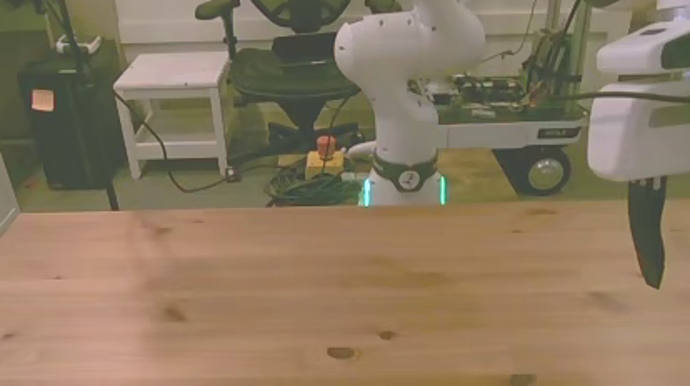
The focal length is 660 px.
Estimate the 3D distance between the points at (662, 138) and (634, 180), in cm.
4.1
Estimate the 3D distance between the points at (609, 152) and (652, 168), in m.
0.039
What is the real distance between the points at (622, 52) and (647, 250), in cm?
16.6
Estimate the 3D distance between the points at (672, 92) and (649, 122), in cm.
2.6
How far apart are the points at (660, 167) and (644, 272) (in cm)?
9.8
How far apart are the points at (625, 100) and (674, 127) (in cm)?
5.1
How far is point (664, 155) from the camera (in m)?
0.512
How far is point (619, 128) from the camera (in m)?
0.496
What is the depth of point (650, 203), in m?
0.530
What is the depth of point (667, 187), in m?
0.529
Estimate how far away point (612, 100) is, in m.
0.505
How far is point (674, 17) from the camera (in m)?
0.499
